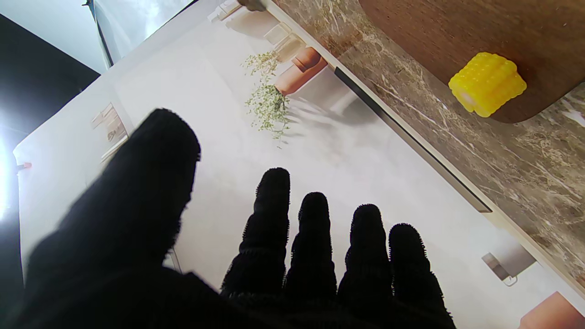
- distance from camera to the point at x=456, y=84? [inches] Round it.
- 8 inches
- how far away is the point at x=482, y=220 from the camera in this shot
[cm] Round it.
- 48 centimetres
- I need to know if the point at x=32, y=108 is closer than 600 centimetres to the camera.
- Yes
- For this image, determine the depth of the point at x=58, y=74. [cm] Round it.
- 267 centimetres
